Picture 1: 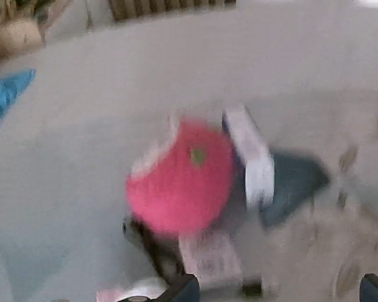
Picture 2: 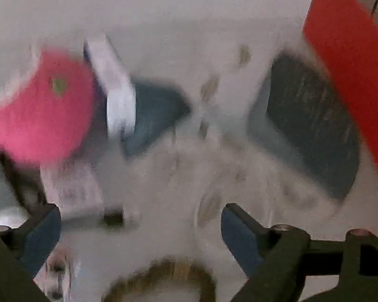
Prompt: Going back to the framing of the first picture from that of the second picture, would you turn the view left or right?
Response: left

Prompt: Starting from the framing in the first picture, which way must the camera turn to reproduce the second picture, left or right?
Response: right

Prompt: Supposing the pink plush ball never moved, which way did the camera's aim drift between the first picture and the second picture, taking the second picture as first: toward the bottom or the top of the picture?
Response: the top

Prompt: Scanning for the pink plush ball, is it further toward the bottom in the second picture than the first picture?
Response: no

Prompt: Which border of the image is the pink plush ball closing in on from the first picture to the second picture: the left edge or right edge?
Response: left edge

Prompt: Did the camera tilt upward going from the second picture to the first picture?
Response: yes

